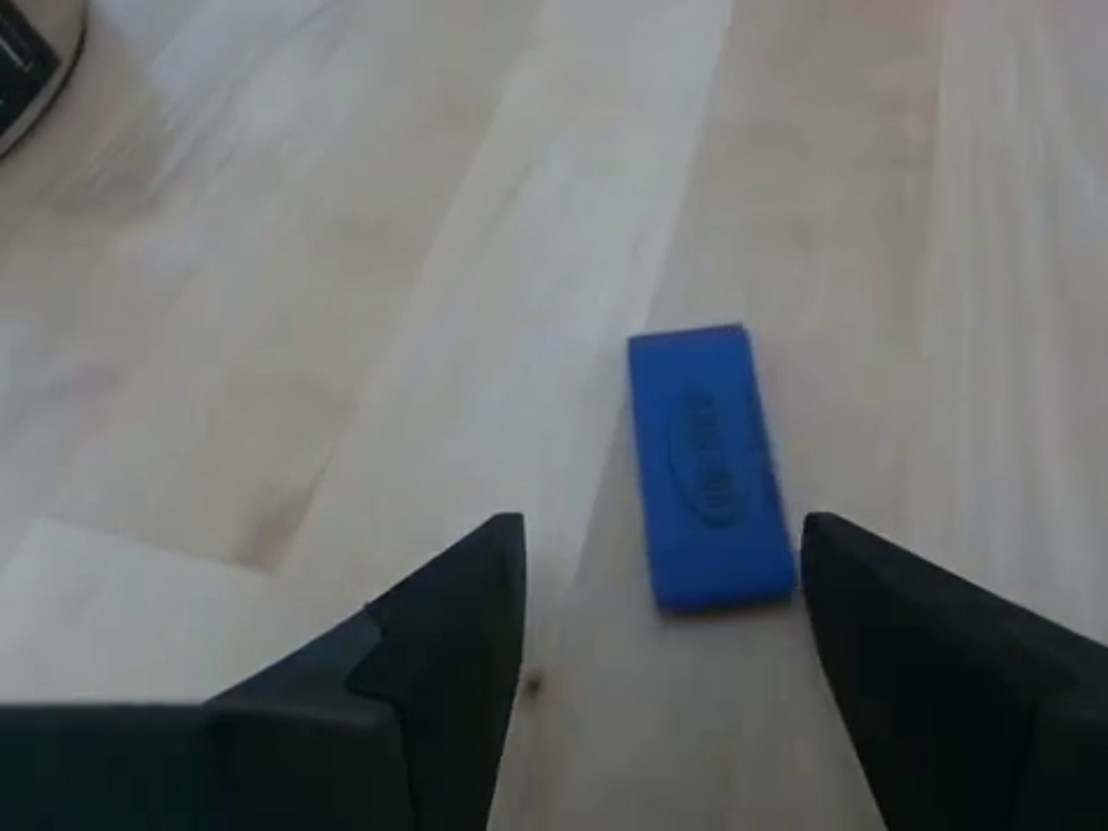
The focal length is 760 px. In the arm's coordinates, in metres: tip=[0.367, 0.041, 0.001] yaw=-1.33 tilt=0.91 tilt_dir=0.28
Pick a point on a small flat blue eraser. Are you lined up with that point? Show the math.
Small flat blue eraser: pixel (708, 469)
Going straight down, the gripper lands at: (669, 550)
Gap right in the picture ≈ 0.007 m
Gap up in the picture ≈ 0.013 m
Picture right, in the arm's axes = (cos(yaw), sin(yaw)) = (cos(-1.33), sin(-1.33)) = (0.238, -0.971)
Picture up, in the arm's axes = (-sin(yaw), cos(yaw)) = (0.971, 0.238)
Move = gap right × picture right + gap up × picture up = 0.007 × (0.238, -0.971) + 0.013 × (0.971, 0.238) = (0.014, -0.004) m
Target = tip + move = (0.367, 0.041) + (0.014, -0.004) = (0.381, 0.037) m
Length of the move = √(0.014² + (-0.004)²) = 0.015 m
Lined up (within 0.02 m)? 0.015 < 0.02, so yes
